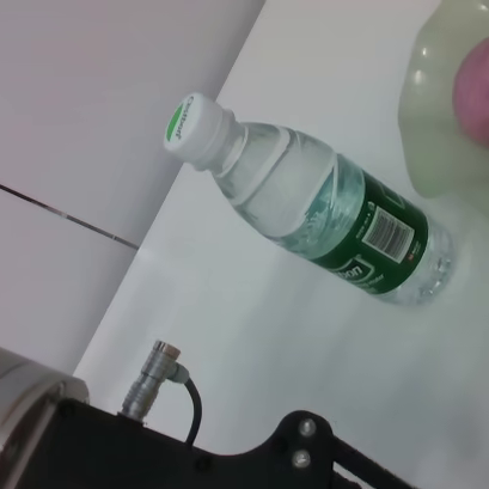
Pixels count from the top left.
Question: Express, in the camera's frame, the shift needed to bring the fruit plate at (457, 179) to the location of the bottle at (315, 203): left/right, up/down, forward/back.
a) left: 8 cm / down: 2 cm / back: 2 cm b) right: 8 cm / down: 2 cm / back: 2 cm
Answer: a)

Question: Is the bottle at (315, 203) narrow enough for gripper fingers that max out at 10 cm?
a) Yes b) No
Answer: a)

